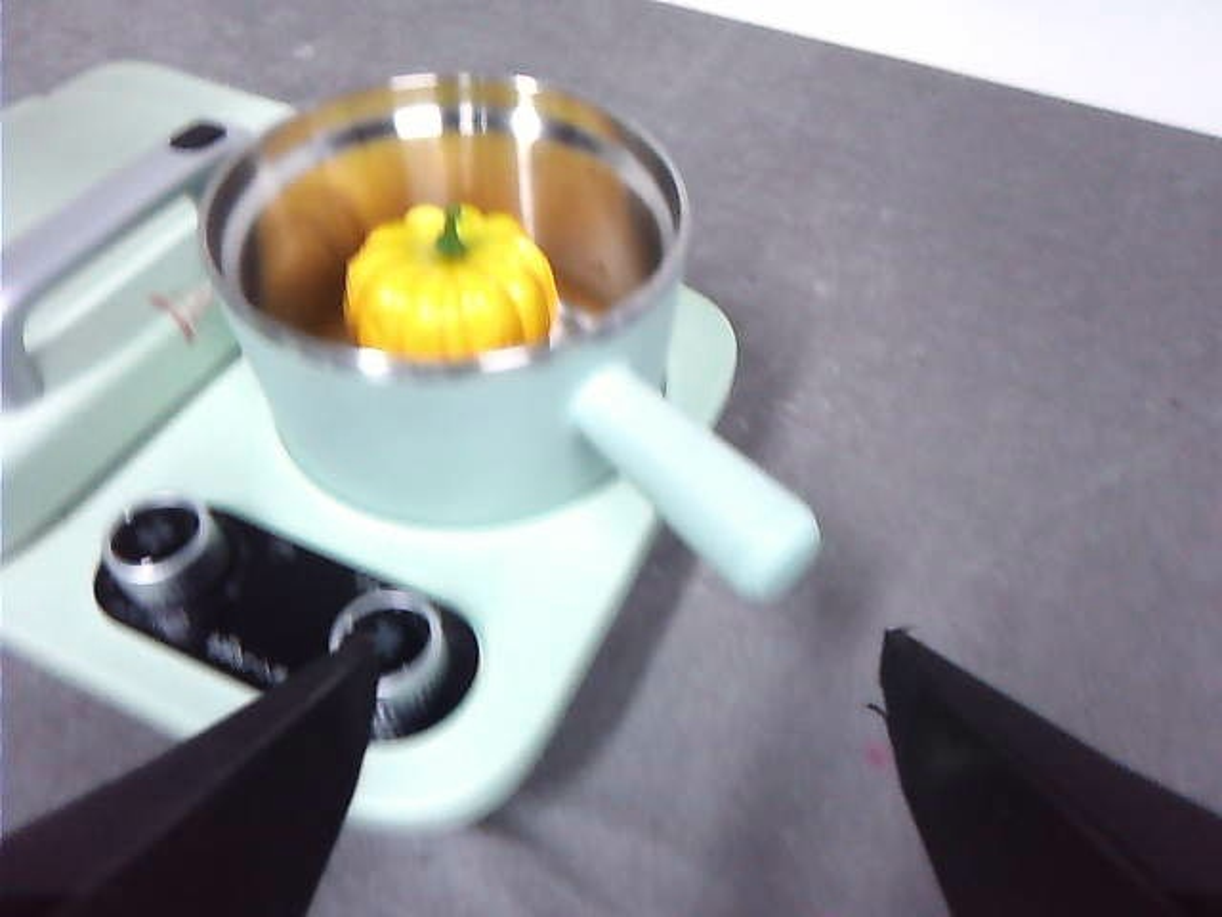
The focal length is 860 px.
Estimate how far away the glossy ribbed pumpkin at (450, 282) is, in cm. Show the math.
True span: about 7.7 cm
Opposite edges: (346, 282), (554, 282)
Apparent span = 554 - 346 = 208 px
Distance from the camera = focal length * true span / apparent span = 860 * 7.7 / 208 = 31.8 cm
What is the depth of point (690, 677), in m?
0.34
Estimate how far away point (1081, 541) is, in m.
0.39
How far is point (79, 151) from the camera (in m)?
0.38
